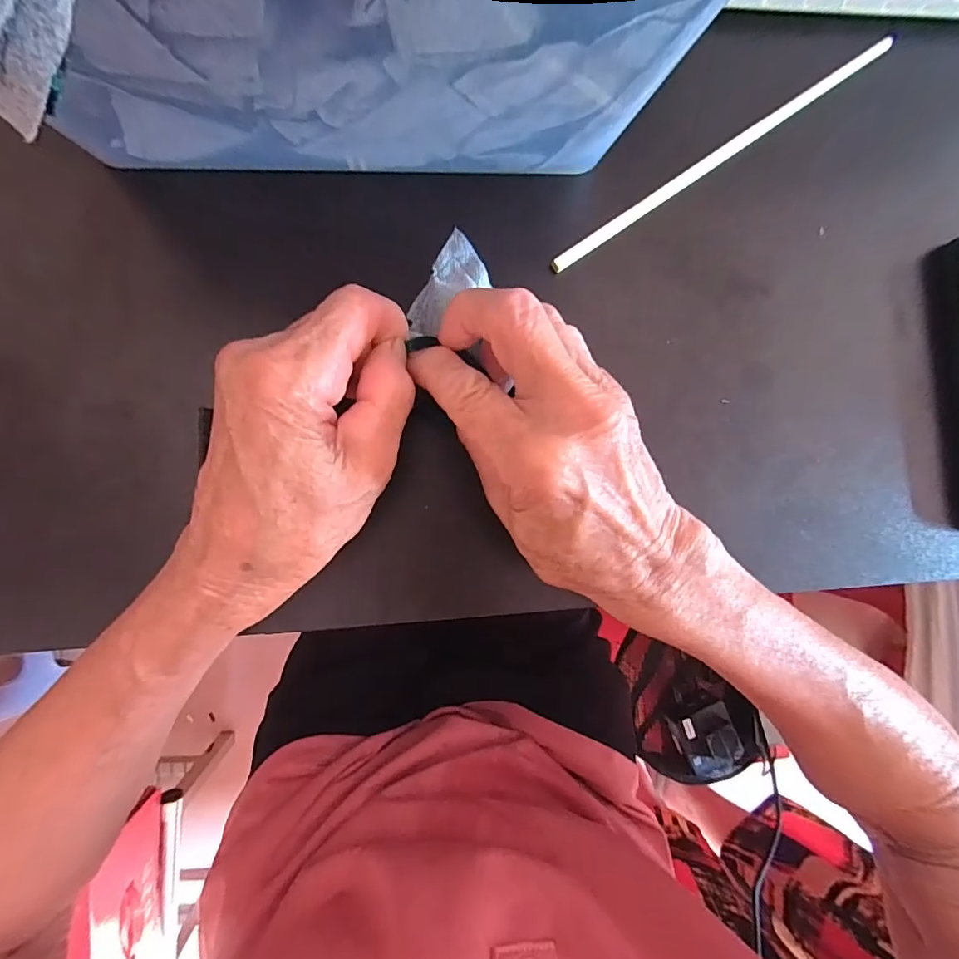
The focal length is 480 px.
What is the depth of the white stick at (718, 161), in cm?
25.3
